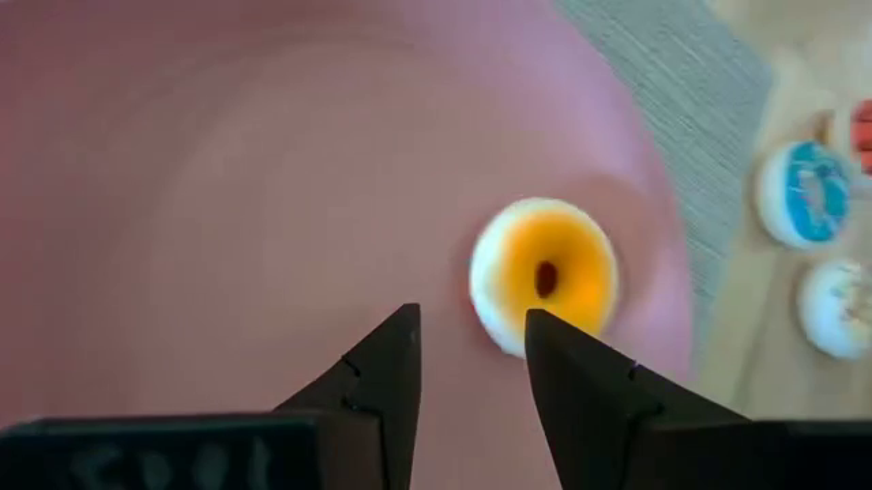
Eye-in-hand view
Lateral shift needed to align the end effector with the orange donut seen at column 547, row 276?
Looks like 1.0 inches right.
